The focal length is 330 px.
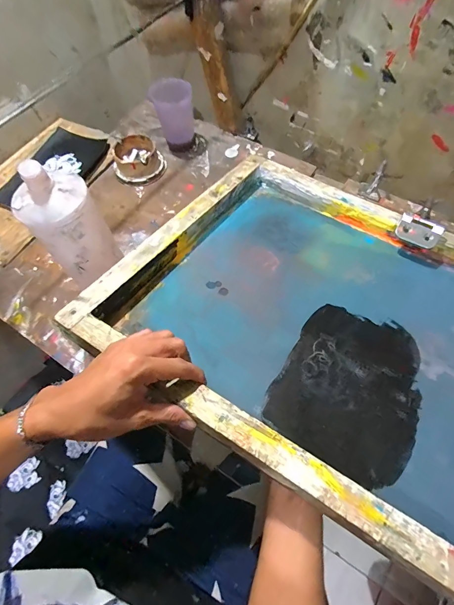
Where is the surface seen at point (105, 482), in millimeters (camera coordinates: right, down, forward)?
(-176, 260, 480)

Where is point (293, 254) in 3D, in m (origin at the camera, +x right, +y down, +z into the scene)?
(0.101, -0.072, 0.502)

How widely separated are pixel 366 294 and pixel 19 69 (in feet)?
2.61

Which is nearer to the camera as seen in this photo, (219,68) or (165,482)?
(165,482)

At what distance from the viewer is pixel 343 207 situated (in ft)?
1.82

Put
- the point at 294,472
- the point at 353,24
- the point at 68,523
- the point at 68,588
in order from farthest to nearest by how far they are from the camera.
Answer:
1. the point at 353,24
2. the point at 68,523
3. the point at 68,588
4. the point at 294,472

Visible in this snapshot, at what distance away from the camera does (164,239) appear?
45.7 centimetres

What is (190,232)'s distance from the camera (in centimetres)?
48.8

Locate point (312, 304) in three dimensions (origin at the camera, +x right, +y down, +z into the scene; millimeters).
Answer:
(113, 3, 442)

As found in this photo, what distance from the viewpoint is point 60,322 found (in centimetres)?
36.1

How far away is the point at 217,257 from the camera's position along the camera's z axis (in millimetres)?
490

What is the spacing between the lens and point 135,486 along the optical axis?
488 millimetres

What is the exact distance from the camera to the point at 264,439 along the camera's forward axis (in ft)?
0.99

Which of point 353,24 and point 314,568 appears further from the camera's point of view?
point 353,24

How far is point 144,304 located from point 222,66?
488mm

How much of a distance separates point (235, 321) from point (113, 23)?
0.74 metres

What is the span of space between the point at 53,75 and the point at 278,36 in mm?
502

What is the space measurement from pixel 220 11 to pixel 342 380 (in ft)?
1.97

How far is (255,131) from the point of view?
2.377 ft

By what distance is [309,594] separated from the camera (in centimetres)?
31.2

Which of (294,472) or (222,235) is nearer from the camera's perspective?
(294,472)

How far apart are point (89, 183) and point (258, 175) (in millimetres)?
335

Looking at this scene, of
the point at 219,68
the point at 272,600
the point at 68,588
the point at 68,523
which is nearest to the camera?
the point at 272,600
